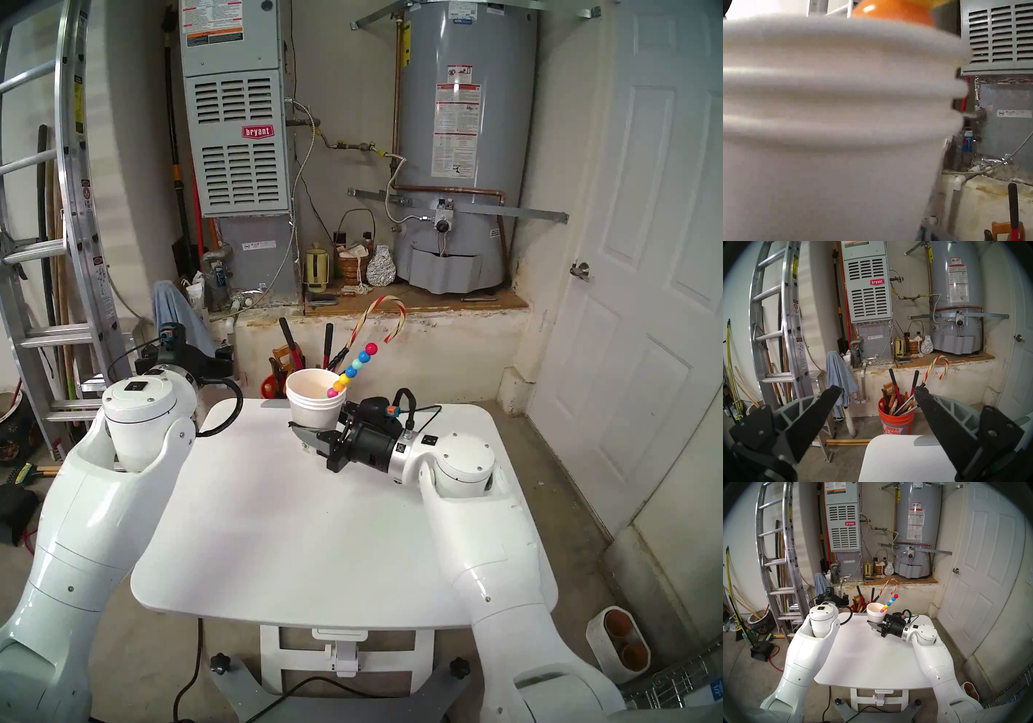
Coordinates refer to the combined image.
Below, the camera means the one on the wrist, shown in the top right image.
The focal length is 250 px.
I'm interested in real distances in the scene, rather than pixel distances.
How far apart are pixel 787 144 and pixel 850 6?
114.8cm

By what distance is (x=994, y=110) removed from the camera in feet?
4.10

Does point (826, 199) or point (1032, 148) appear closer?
point (826, 199)

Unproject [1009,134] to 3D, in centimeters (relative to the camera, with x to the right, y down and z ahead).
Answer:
(59.9, 6.2, 121.1)

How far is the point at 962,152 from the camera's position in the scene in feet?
4.37

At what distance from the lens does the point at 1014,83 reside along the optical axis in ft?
3.85

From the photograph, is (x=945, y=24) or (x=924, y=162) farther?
(x=945, y=24)

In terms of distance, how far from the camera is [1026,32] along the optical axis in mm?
974

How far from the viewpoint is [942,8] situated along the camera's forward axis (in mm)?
1559

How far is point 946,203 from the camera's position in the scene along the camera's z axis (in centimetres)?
120.1

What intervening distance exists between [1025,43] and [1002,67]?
0.396 feet

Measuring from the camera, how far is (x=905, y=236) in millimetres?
66

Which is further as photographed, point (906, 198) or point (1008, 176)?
point (1008, 176)

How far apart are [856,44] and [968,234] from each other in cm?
129.0

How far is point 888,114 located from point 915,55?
0.041 feet

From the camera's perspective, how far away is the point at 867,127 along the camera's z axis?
4.7 cm

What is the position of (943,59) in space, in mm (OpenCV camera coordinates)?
(14, -13, 56)
